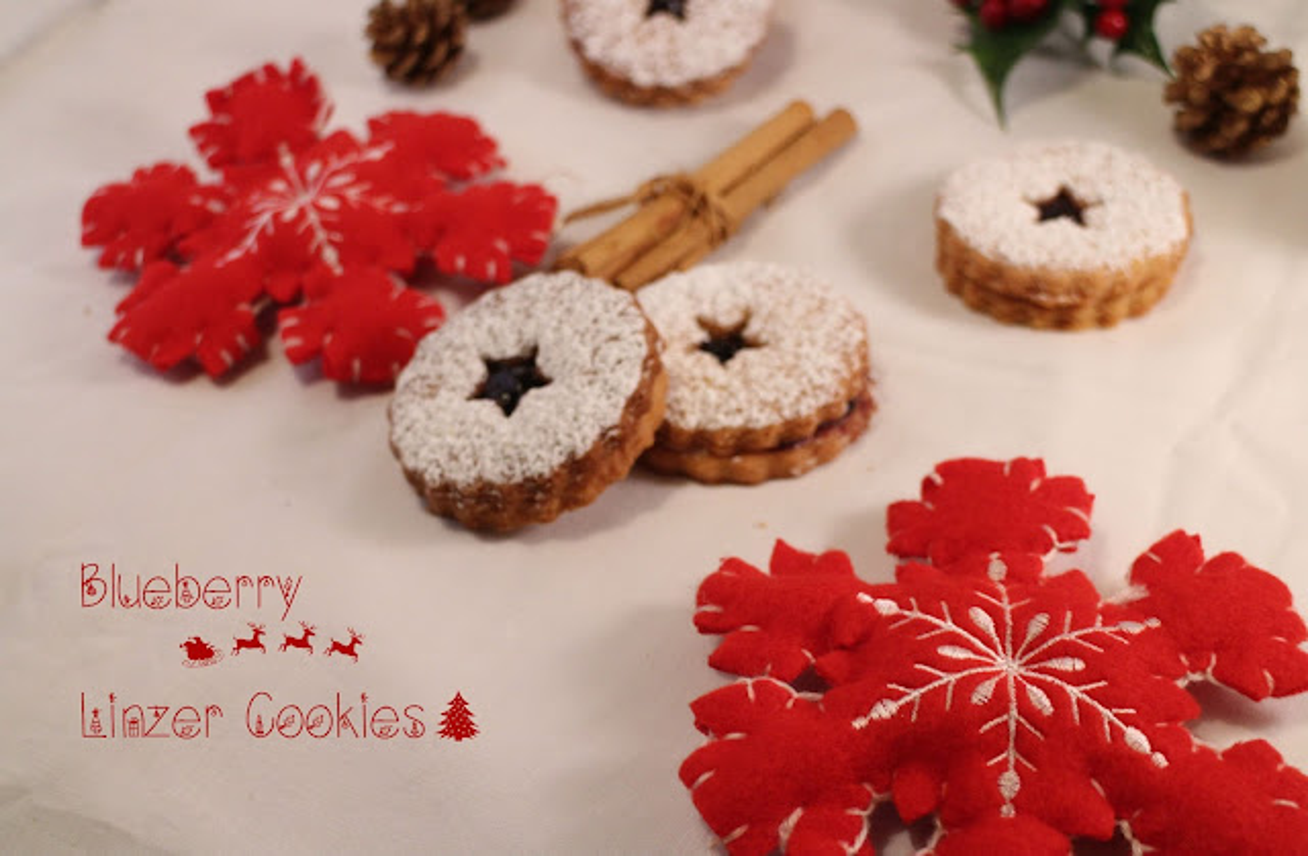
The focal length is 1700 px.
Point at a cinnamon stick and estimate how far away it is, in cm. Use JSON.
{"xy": [675, 205], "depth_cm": 41.9}
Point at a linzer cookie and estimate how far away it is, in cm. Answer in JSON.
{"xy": [528, 401], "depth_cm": 36.1}
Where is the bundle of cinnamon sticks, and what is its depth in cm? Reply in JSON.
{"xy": [706, 199], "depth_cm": 41.8}
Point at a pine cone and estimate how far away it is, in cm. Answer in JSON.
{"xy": [1233, 92], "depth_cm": 42.0}
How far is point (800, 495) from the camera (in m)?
0.370
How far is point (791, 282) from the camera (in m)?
0.388
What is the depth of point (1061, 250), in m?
0.386
